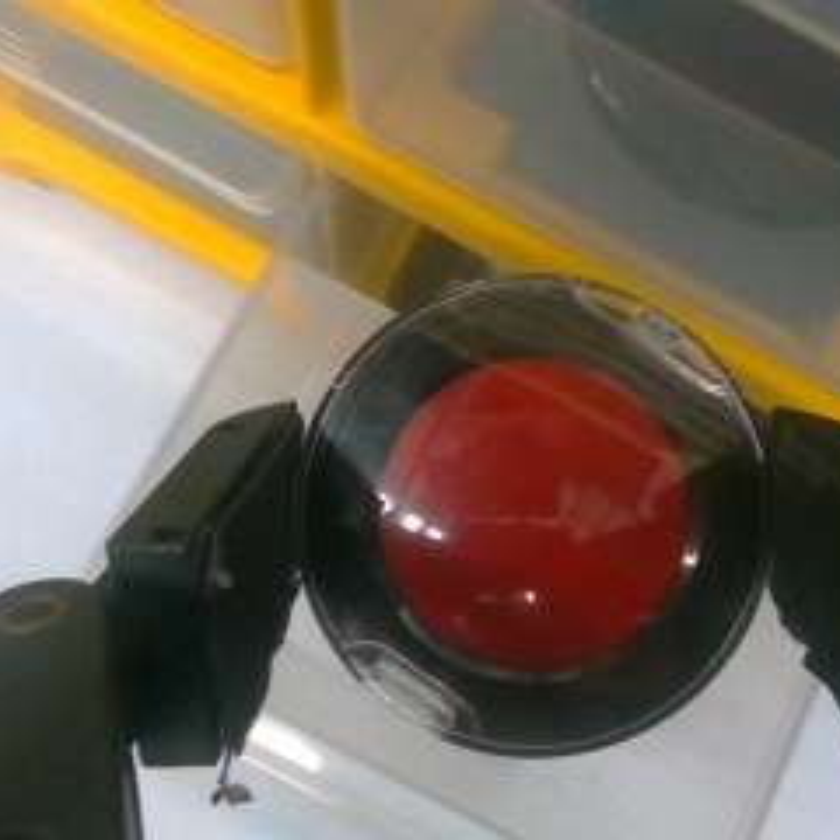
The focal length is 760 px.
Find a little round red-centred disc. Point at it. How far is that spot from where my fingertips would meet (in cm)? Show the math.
Where the fingertips would meet: at (514, 463), depth ≈ 11.2 cm
Little round red-centred disc: at (533, 481), depth ≈ 8.5 cm
Forward = object depth − fingertip depth = 8.5 − 11.2 = -2.7 cm
Right of the fingertips ≈ 0.0 cm
Down from the fingertips ≈ 0.0 cm
Total distance = √(forward² + right² + down²) = √((-2.7)² + 0.0² + 0.0²) = 2.7 cm
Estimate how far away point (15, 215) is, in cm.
23.5
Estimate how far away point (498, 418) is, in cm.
8.6
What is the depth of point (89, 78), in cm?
13.9
